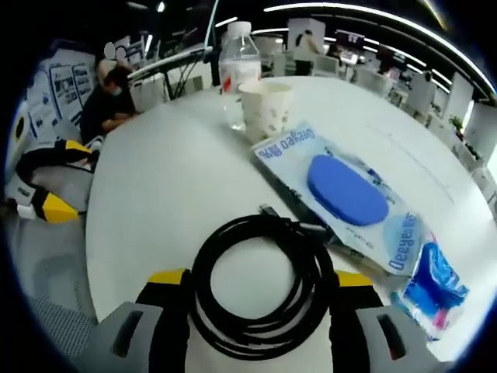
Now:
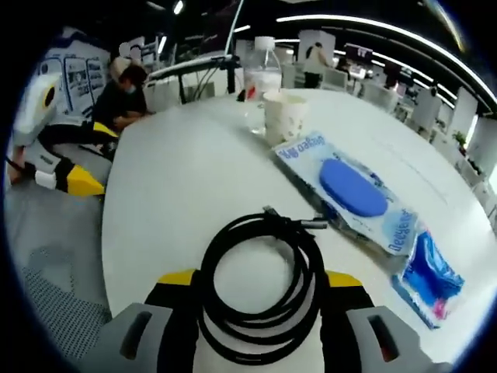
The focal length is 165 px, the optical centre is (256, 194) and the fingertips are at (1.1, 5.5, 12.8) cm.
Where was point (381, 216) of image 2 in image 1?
[381, 223]
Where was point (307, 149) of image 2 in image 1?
[293, 145]
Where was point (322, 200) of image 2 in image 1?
[310, 210]
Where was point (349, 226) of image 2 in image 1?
[341, 241]
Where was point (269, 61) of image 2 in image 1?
[246, 48]
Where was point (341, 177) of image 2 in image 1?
[333, 177]
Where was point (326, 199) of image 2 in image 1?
[314, 208]
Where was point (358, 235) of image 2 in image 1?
[352, 251]
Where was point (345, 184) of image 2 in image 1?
[338, 186]
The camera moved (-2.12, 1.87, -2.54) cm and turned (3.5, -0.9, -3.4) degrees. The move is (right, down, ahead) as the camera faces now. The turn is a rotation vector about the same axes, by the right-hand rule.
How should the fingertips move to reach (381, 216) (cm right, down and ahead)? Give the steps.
Same point in image 1: (381, 223)
Lens distortion: too large to triangulate
Depth ~ 15.5 cm
Right of the camera ~ 15.0 cm
Down from the camera ~ 2.7 cm
From the fingertips = (right, down, depth) - fingertips = (15.0, 2.7, 15.5) - (1.1, 5.5, 12.8) = (13.9, -2.8, 2.7) cm
Between the fingers? no
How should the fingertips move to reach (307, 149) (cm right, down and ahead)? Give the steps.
Same point in image 1: (293, 145)
Lens distortion: small
With the camera's turn undone = (293, 145) rotated by (-3.5, 0.9, 3.4) degrees = (298, 158)
Disparity in x = 298 - 307 = -9 px, too small to triangulate
Depth ~ 22.4 cm
Right of the camera ~ 7.4 cm
Down from the camera ~ -6.4 cm
From the fingertips = (right, down, depth) - fingertips = (7.4, -6.4, 22.4) - (1.1, 5.5, 12.8) = (6.3, -11.9, 9.6) cm
Between the fingers? no
